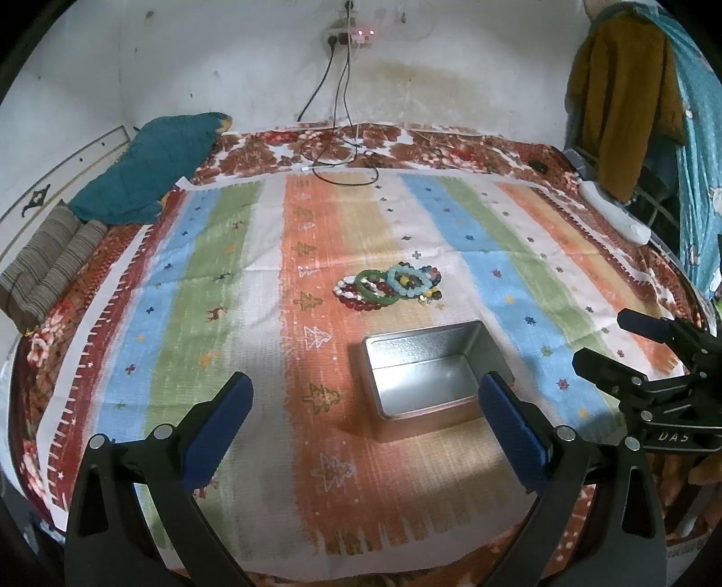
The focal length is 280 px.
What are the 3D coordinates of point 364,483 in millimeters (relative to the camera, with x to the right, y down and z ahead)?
(-1, 176, 221)

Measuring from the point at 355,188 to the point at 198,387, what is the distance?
56.3cm

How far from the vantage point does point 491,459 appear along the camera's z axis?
0.236m

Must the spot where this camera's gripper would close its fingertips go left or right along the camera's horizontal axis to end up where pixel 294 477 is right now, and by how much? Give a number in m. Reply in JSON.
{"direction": "left", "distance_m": 0.067}

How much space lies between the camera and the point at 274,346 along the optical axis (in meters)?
0.325

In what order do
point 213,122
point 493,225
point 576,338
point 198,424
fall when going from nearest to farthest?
point 198,424 < point 576,338 < point 493,225 < point 213,122

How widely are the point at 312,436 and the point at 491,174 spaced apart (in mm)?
991

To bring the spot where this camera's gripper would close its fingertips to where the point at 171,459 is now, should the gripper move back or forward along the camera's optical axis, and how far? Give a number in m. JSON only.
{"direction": "back", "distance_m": 0.077}

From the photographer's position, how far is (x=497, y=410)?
0.091m

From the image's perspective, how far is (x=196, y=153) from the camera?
2.293 ft

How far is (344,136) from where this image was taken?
0.891 metres

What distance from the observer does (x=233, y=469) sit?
0.700 feet

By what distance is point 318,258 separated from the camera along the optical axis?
456 mm

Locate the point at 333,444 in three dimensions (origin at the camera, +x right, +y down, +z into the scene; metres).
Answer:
(-0.032, 0.145, 0.248)

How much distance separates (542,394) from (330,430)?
0.881 feet

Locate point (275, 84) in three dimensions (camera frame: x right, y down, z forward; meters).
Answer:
(-0.335, -0.796, 0.772)

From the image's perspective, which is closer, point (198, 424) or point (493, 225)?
point (198, 424)

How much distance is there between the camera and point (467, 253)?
0.492 meters

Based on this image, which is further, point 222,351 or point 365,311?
point 365,311

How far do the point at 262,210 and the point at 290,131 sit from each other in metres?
0.550

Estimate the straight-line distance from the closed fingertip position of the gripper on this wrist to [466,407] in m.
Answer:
0.159

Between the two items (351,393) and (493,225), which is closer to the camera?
(351,393)

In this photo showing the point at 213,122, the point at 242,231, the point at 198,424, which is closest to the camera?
the point at 198,424

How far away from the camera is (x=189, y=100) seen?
71.6 cm

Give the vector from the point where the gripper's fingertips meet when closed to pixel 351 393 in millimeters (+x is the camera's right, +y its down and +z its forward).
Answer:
(-16, 70, 162)

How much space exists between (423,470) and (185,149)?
0.999m

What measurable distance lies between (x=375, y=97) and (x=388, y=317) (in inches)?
37.04
